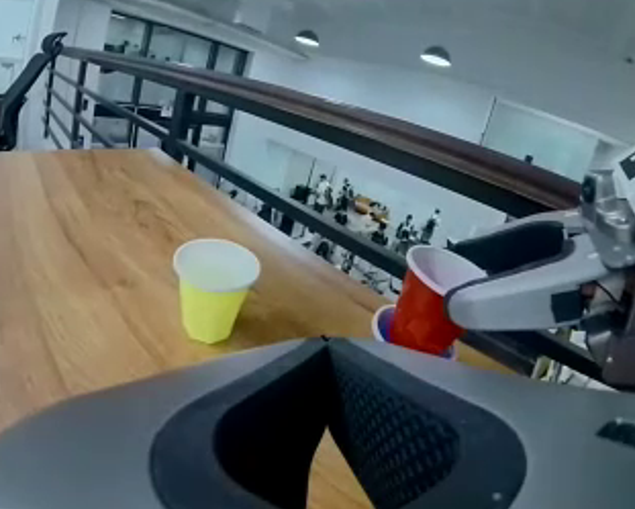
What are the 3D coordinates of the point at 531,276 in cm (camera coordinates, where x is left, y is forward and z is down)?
(-12.3, 16.0, 1.7)

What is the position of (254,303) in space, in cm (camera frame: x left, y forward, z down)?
(7.1, 34.9, 5.6)

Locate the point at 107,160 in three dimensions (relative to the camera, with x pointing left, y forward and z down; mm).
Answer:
(442, 551, -180)

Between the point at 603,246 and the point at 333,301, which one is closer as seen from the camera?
the point at 603,246

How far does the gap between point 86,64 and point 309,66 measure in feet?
18.113

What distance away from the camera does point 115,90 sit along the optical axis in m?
4.594

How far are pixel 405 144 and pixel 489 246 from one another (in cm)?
27.9

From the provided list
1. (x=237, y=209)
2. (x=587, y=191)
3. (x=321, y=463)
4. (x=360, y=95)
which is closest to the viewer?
(x=587, y=191)

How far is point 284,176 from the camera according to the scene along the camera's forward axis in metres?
6.349

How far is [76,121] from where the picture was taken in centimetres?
154.3

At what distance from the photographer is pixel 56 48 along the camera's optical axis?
1.362 m

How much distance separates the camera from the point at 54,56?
1361 millimetres

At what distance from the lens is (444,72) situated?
4726 mm

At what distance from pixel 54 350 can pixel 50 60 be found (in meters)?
2.245

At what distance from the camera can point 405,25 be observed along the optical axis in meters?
4.592

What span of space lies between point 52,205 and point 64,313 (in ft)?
0.744

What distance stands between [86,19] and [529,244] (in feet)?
19.705

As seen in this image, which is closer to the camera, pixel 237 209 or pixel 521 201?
pixel 521 201

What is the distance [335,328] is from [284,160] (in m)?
6.279

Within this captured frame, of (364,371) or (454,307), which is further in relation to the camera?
(454,307)

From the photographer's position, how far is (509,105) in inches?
179.92

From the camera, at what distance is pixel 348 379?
3.90 inches

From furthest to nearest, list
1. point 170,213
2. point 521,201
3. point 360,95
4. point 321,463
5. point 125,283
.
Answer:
point 360,95 → point 170,213 → point 521,201 → point 125,283 → point 321,463
